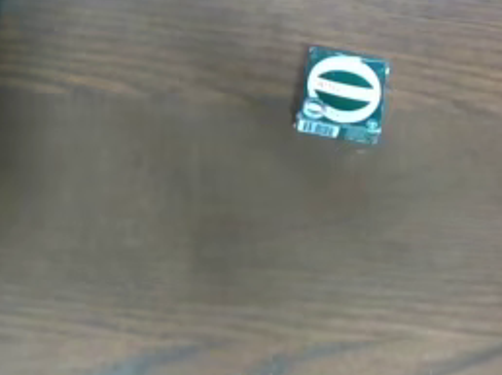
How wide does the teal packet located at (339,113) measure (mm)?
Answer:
61 millimeters
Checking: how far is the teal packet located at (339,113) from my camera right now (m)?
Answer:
0.476 meters
